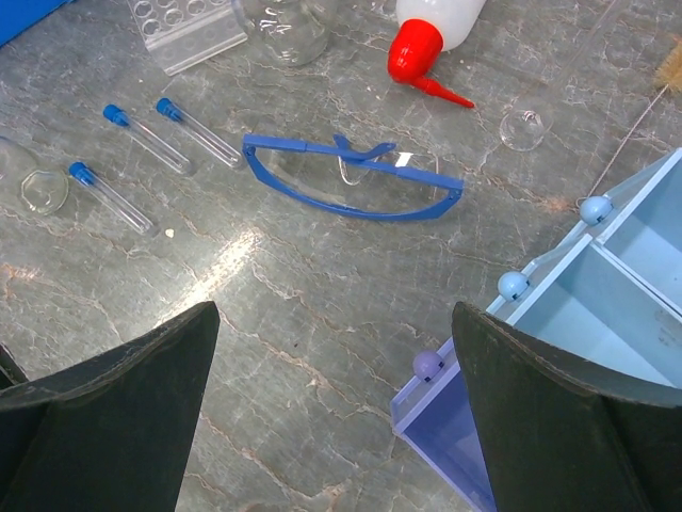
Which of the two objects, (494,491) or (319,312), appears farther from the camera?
(319,312)

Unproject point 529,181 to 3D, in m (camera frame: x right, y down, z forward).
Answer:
(0.143, -0.056, 0.311)

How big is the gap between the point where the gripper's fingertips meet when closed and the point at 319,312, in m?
0.16

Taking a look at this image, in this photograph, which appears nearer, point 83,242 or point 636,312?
point 636,312

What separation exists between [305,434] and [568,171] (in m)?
0.27

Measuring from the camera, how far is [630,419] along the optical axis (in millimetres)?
60

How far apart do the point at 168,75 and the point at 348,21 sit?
0.515ft

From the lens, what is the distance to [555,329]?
287 mm

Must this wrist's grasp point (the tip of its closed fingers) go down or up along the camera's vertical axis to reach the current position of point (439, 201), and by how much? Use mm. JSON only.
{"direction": "up", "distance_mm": 63}

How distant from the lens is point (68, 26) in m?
0.36

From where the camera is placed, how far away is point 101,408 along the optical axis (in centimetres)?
7.8

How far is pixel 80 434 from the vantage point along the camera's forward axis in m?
0.07

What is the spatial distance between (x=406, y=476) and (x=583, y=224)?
0.21 metres

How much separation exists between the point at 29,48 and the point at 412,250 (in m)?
0.37

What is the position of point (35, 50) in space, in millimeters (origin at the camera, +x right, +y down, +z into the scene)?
(-264, -179, 359)

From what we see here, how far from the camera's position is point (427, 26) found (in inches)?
11.44

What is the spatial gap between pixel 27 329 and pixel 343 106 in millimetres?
299

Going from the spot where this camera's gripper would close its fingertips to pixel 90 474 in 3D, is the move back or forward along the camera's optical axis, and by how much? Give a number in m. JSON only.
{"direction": "back", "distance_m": 0.075}

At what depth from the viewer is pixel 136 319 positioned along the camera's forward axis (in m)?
0.31

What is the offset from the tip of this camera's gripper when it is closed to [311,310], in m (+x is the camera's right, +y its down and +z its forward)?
(-0.018, 0.019, 0.155)

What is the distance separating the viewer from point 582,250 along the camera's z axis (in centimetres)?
23.6

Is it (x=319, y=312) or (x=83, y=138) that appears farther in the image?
(x=83, y=138)

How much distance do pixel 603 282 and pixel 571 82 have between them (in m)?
0.17

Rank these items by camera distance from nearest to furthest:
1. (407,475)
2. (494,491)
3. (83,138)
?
(494,491) < (407,475) < (83,138)

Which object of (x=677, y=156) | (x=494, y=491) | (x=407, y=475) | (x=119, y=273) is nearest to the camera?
(x=494, y=491)

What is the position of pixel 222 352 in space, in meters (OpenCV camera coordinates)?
(-0.085, 0.069, 0.303)

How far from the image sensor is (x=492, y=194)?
12.24 inches
